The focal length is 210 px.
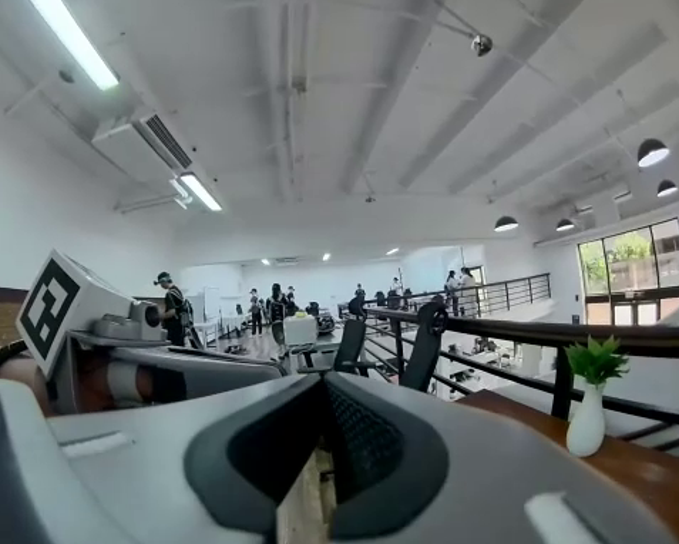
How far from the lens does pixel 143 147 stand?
1.535 m

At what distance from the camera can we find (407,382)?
1.165 metres

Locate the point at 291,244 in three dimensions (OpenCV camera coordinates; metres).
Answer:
(-1.068, -0.616, 4.660)

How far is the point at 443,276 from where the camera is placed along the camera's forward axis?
18.707ft

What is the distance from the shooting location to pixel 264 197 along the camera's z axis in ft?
14.713

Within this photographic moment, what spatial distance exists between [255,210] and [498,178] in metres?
5.747

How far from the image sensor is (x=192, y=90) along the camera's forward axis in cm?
163.9

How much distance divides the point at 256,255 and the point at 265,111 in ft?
9.756

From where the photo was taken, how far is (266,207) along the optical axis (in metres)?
4.523

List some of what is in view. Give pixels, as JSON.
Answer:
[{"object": "vase", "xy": [584, 423]}]

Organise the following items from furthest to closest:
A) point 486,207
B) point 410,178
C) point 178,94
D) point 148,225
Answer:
point 486,207 → point 410,178 → point 148,225 → point 178,94

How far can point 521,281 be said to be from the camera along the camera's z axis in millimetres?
5297

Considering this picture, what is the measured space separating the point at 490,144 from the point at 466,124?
108.7cm

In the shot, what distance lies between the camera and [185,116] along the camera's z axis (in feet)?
6.341

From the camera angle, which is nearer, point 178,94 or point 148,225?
point 178,94

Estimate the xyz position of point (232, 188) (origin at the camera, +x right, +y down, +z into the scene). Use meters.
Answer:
(-2.144, -1.688, 3.894)

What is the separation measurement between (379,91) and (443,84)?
0.911m
